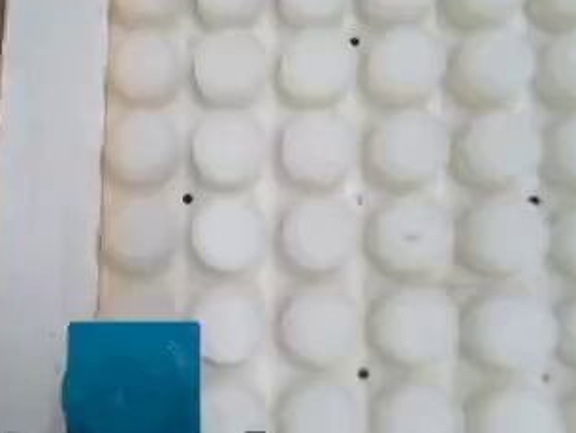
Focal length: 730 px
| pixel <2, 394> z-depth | 25.3 centimetres |
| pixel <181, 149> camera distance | 26.4 centimetres |
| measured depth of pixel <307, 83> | 26.8 centimetres |
